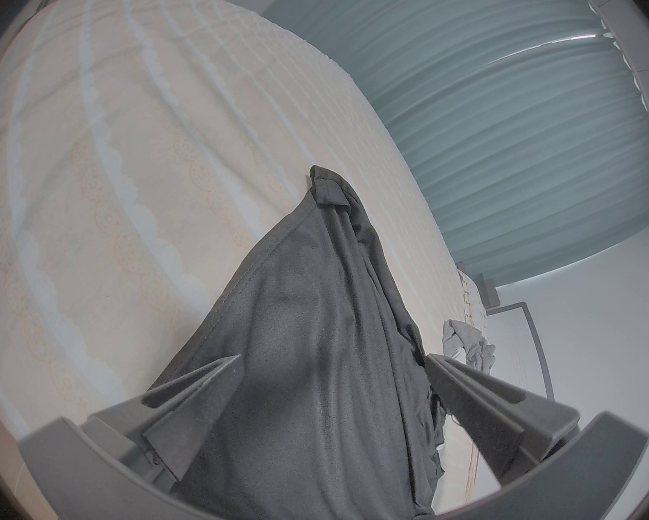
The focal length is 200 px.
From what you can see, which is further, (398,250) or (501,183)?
(501,183)

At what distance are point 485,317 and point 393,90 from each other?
5.828ft

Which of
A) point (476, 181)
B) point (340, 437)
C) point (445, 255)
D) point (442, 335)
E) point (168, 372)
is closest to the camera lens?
point (168, 372)

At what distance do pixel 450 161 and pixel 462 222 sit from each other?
1.576ft

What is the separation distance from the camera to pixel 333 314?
186 millimetres

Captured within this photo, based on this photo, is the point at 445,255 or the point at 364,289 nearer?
the point at 364,289

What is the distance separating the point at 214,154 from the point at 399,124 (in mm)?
1500

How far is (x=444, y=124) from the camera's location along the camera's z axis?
104.5 cm

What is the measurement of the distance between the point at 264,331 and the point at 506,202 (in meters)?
1.736

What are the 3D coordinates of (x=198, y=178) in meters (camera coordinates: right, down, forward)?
(-0.100, -0.064, 0.133)

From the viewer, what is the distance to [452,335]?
1.617 feet

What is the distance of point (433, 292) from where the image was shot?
0.532 metres

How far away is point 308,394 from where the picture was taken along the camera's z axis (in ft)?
0.457

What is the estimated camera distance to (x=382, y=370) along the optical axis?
0.216m

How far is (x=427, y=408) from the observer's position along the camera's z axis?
28.8 cm

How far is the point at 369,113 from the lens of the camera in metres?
0.787

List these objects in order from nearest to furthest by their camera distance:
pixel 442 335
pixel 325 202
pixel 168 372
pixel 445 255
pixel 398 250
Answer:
pixel 168 372
pixel 325 202
pixel 398 250
pixel 442 335
pixel 445 255

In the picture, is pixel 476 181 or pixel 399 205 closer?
pixel 399 205

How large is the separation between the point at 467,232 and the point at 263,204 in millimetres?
1676

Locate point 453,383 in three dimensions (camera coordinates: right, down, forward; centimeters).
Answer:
(5.0, 4.8, 5.9)

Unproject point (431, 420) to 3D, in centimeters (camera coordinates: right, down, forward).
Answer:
(21.2, 32.1, 28.7)

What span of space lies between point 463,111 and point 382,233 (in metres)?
1.381

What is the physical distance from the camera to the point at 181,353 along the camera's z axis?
0.304ft
